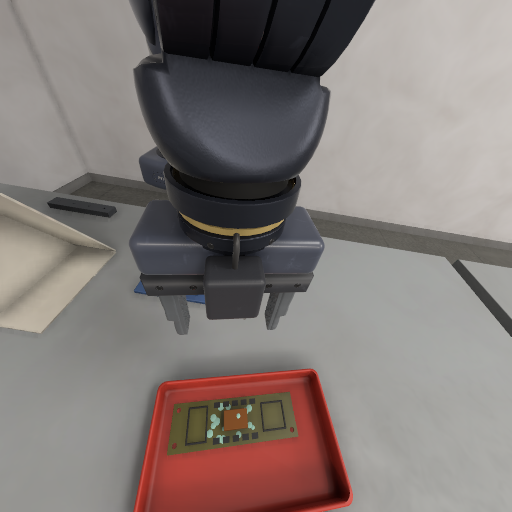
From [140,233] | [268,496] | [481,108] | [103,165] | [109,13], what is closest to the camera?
[140,233]

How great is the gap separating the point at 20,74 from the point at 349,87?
8.138 feet

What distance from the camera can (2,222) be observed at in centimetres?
31.0

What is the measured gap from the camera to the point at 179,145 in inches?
2.72

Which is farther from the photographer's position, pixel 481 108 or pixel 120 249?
pixel 481 108

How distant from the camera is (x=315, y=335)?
0.369 meters

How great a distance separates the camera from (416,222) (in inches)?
87.01

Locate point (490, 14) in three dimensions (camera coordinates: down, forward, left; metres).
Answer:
(-1.466, 1.225, -1.423)

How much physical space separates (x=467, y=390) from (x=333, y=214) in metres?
2.089

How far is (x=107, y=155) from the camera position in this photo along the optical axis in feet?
6.809

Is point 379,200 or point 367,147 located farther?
point 379,200

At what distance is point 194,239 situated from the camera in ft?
0.339

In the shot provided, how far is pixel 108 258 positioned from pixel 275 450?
0.453 m

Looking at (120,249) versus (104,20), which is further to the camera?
(104,20)

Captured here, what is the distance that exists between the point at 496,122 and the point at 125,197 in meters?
3.313

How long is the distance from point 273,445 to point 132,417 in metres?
0.183

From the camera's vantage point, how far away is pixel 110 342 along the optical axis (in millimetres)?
318

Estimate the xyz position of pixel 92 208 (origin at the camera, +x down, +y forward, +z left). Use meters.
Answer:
(-0.125, 0.530, 0.429)

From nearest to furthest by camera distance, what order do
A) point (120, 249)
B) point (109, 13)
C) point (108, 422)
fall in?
1. point (108, 422)
2. point (120, 249)
3. point (109, 13)

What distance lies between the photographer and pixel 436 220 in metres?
2.169

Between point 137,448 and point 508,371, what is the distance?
61.0 cm

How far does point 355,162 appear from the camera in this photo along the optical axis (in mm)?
1867

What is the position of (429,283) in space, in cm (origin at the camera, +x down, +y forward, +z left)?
(6.9, 50.6, -43.4)
